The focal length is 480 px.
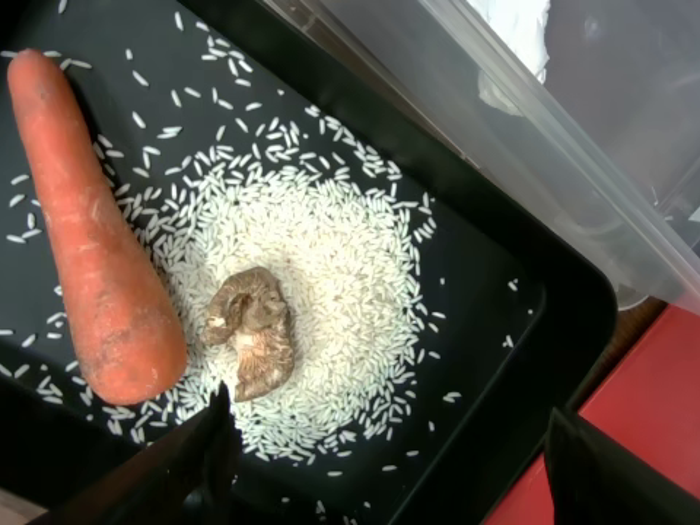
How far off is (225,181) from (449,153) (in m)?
0.092

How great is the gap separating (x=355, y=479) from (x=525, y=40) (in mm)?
213

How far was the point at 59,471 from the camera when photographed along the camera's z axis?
0.184m

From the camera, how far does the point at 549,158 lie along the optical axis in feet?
0.683

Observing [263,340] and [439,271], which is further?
[439,271]

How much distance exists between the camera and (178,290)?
20.2cm

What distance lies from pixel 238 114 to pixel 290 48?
0.038 m

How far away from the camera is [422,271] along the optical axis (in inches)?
8.41

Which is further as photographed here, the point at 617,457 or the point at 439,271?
the point at 439,271

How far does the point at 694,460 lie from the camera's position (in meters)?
0.250

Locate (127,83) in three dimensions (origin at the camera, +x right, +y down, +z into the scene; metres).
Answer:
(-0.086, -0.069, 0.191)

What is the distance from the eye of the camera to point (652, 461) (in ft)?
0.809

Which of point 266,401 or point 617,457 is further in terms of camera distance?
point 266,401

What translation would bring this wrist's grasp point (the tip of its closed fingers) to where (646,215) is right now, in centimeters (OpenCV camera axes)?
(6.9, -4.6, 1.9)

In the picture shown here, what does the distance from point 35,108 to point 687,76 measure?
0.277m

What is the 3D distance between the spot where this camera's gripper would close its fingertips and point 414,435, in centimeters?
14.2

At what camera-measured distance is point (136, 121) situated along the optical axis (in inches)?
7.58

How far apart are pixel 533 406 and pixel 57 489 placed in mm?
187

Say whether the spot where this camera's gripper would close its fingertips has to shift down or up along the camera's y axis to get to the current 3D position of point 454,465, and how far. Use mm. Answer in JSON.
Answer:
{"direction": "down", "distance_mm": 63}

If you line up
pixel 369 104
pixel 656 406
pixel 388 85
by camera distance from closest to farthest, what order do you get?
1. pixel 369 104
2. pixel 388 85
3. pixel 656 406

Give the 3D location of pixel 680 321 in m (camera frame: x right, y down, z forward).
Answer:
(0.176, 0.032, 0.236)

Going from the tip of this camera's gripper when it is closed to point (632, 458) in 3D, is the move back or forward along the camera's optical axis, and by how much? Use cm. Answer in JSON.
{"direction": "back", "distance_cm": 2.9}

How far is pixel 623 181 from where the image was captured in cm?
11.3

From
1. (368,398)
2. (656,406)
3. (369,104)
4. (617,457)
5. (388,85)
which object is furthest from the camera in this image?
(656,406)

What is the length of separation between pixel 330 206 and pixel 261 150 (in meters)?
0.036

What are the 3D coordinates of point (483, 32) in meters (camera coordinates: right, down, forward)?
(0.030, -0.051, 0.103)

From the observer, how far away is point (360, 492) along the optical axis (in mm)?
228
